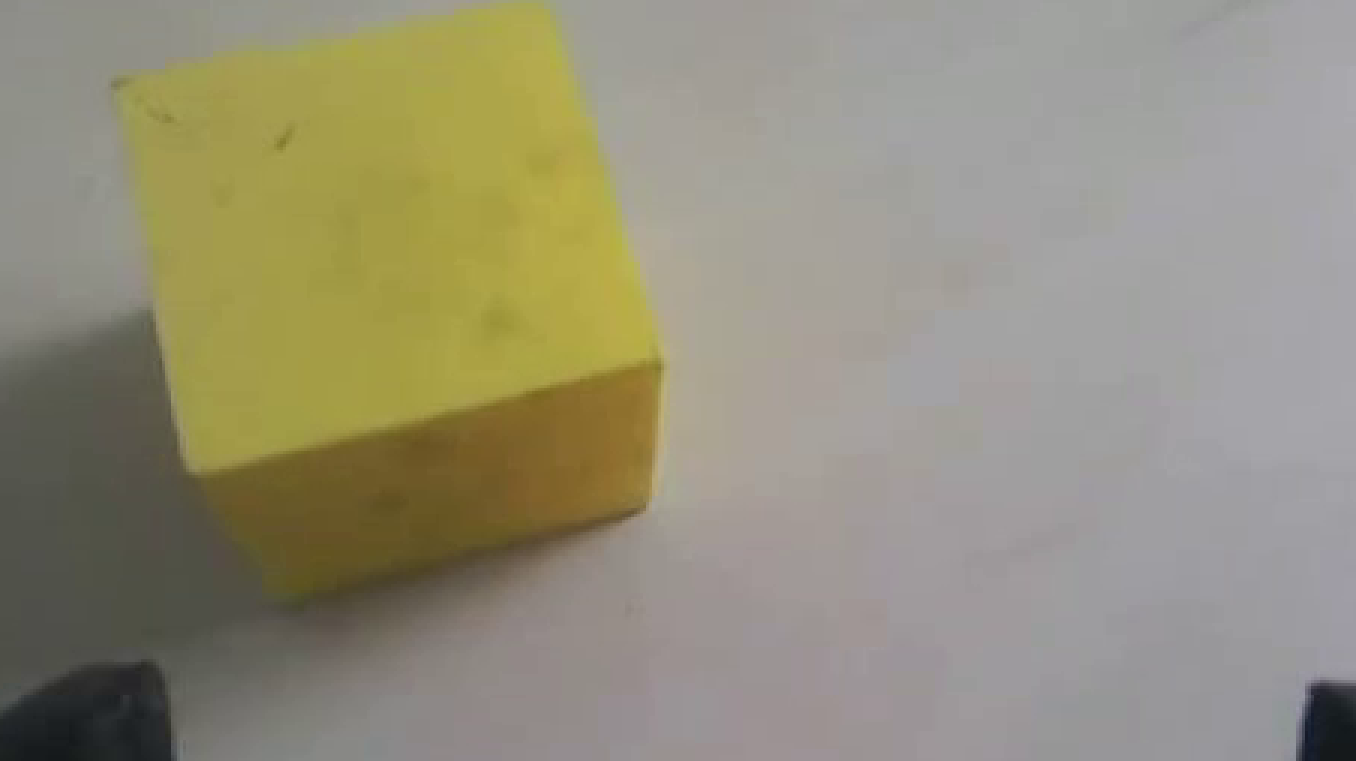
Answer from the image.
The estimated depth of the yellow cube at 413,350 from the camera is 18.7 cm.
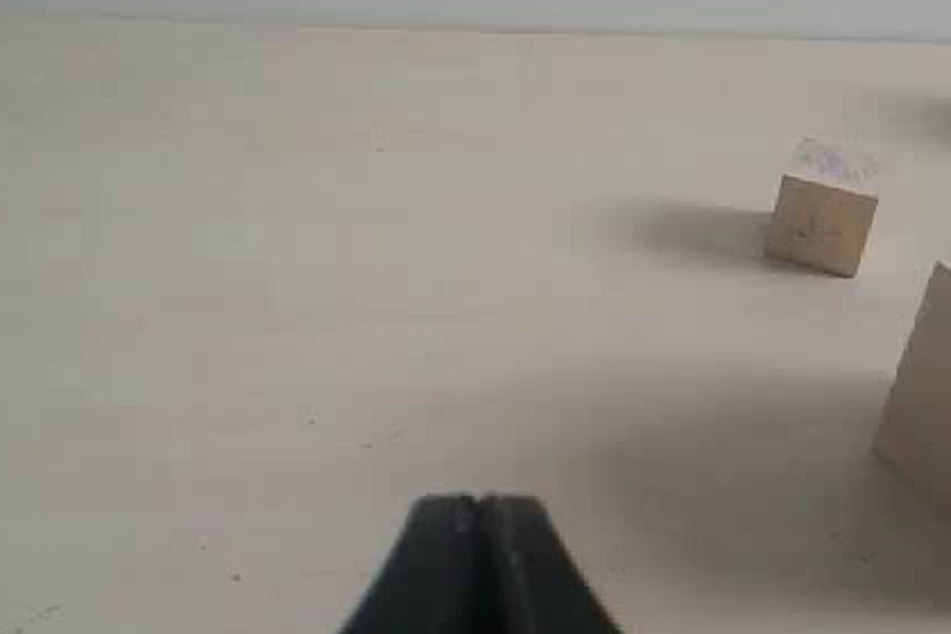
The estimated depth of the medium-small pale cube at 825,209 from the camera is 46.1 cm.
